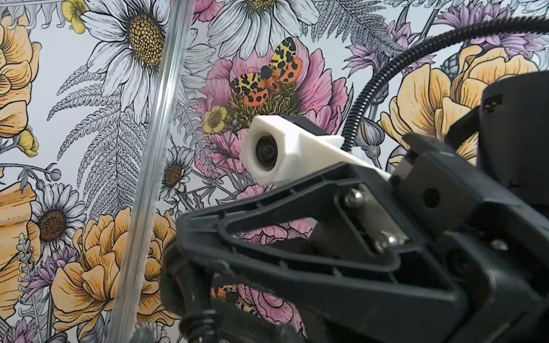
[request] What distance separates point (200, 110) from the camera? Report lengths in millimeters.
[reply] I'd estimate 731 mm.
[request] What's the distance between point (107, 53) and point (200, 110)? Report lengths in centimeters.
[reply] Roughly 22.4 cm.
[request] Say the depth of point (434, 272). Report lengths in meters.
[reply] About 0.108 m.
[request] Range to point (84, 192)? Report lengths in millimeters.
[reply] 585 mm.
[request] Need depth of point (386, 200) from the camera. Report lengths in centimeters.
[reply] Somewhere near 13.1 cm.
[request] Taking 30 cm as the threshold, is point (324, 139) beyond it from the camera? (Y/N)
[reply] N
